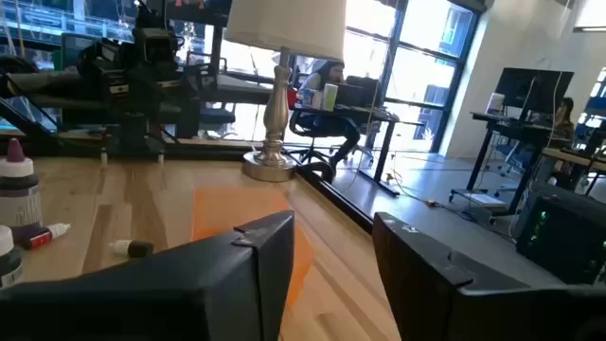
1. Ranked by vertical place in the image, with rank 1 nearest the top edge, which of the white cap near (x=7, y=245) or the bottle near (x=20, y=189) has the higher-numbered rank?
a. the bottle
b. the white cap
b
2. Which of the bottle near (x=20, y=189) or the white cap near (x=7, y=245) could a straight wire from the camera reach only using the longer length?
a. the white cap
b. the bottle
b
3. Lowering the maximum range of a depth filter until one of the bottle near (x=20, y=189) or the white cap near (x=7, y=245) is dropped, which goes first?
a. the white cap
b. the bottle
b
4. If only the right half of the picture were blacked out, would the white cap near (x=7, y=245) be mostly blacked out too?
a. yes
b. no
b
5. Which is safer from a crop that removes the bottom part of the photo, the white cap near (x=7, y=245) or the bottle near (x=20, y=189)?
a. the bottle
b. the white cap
a
